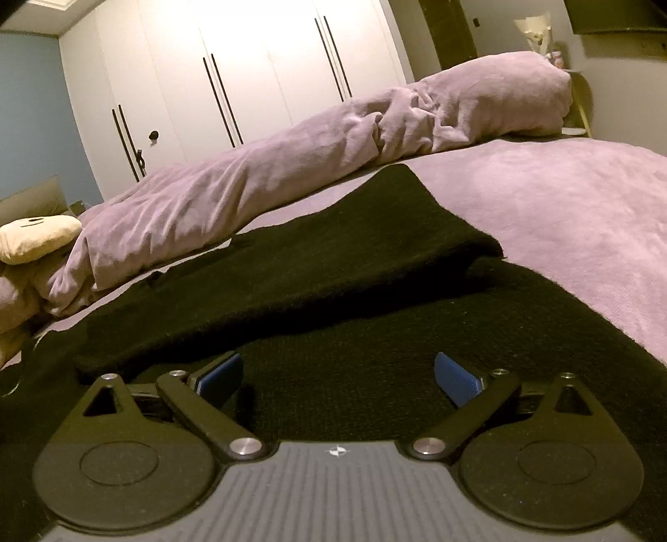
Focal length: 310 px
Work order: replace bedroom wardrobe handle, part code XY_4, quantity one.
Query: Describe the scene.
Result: A bedroom is seen from just above a bed, with a dark knitted garment or cloth spread over pinkish-purple bedding. A rolled-up cover lies across the bed, and tall white cupboards stand behind it. The gripper's two jaws are open at the bottom of the view.
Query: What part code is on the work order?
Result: The part code is XY_4.
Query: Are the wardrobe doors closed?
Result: Yes, the wardrobe doors are closed.
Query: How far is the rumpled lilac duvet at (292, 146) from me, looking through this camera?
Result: Approximately 0.525 m
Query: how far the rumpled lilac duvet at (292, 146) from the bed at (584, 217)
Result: Approximately 0.475 m
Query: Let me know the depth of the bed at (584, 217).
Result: Approximately 0.208 m
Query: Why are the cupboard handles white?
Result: They aren't white; they're black.
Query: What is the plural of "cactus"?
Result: Cacti or cactuses.
